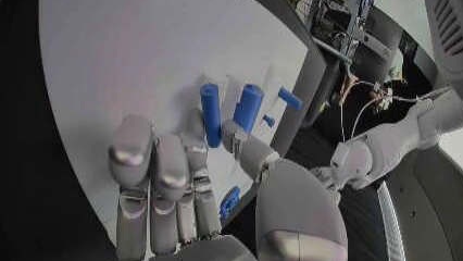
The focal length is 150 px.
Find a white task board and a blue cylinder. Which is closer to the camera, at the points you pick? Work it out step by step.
White task board: at (125, 28), depth ≈ 6.1 cm
Blue cylinder: at (247, 110), depth ≈ 14.9 cm
Compare the depths: 6.1 < 14.9
Answer: white task board
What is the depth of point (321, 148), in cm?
219.1
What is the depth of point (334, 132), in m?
2.21
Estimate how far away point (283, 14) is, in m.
0.15
